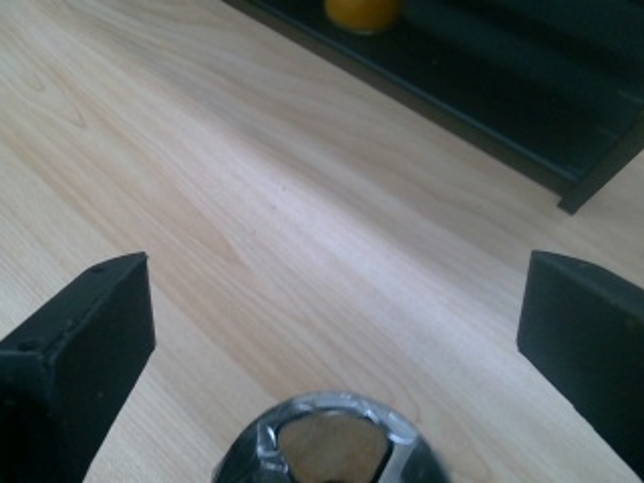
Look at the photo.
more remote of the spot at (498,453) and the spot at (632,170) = spot at (632,170)
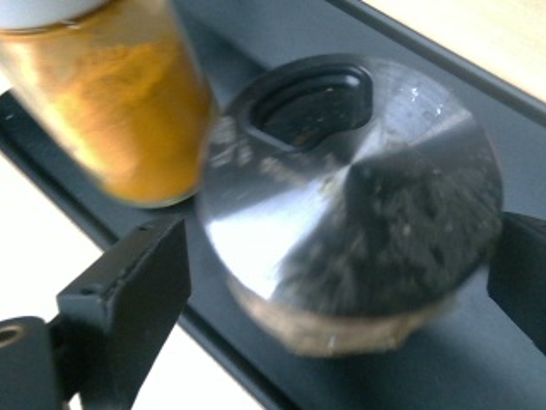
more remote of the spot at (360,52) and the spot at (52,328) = spot at (360,52)
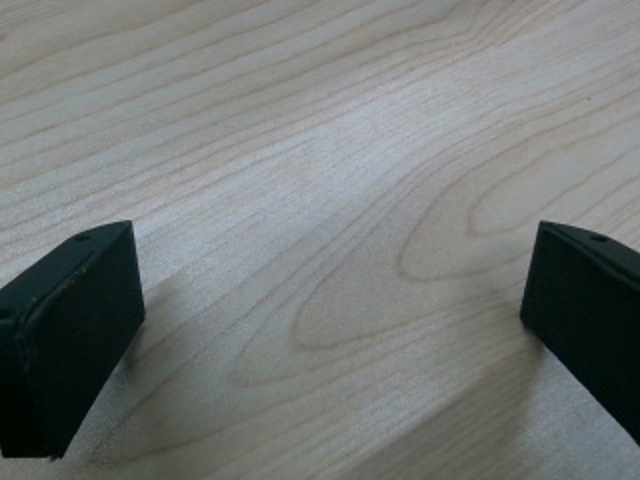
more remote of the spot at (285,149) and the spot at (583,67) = spot at (583,67)
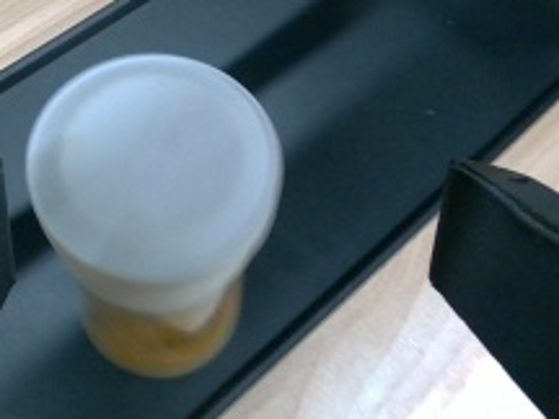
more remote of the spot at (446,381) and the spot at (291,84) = spot at (291,84)
